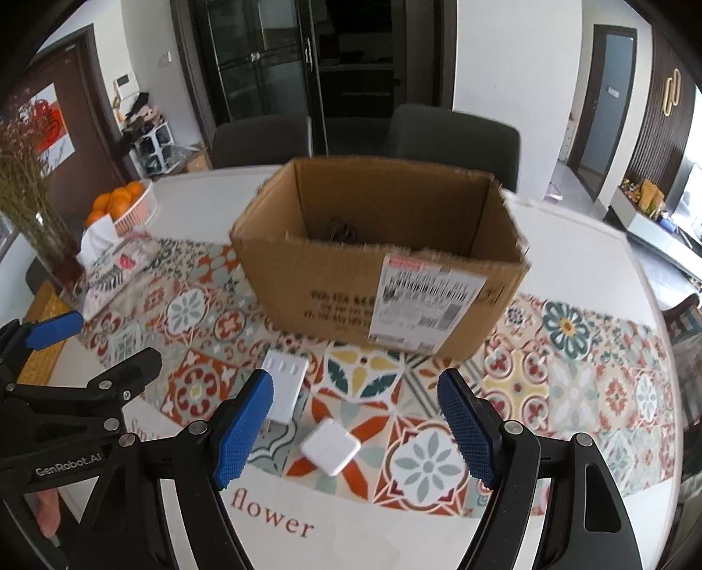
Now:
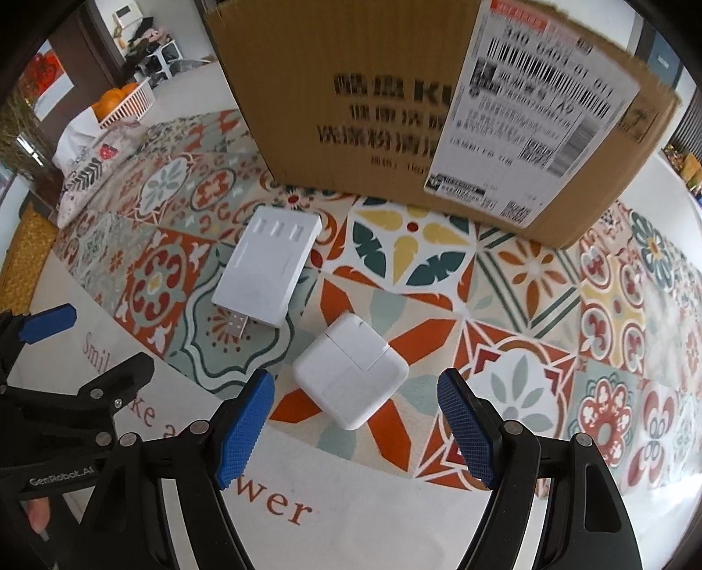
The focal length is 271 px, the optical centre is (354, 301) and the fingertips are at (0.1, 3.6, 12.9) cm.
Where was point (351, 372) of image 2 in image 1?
[331, 446]
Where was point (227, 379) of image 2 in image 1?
[257, 454]
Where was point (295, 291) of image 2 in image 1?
[296, 404]
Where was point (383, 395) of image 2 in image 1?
[349, 456]
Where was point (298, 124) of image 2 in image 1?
[291, 306]
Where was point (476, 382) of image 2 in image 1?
[404, 448]
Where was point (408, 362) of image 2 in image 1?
[361, 441]
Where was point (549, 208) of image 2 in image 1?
[446, 343]
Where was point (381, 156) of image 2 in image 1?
[341, 325]
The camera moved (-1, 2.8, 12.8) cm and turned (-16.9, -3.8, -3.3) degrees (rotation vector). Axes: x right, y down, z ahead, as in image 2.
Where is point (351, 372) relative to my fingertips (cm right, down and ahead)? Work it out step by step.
Match in image 1: (331, 446)
Lens distortion: too large to triangulate
Depth ≈ 12.2 cm
Right of the camera = (x - centre x) × depth / focal length = (351 - 354) × 12.2 / 271 = -0.1 cm
Down from the camera = (y - centre y) × depth / focal length = (372 - 301) × 12.2 / 271 = 3.2 cm
Offset = (right, down, depth) - fingertips = (-0.1, 3.2, 12.2) - (0.1, 3.6, 12.9) = (-0.2, -0.4, -0.7) cm
Between the fingers? yes
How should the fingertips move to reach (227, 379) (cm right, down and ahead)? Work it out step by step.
Match in image 1: (257, 454)
Lens distortion: too large to triangulate
Depth ≈ 15.5 cm
Right of the camera ≈ -8.2 cm
Down from the camera ≈ 4.9 cm
Offset = (right, down, depth) - fingertips = (-8.2, 4.9, 15.5) - (0.1, 3.6, 12.9) = (-8.3, 1.3, 2.6) cm
Between the fingers? no
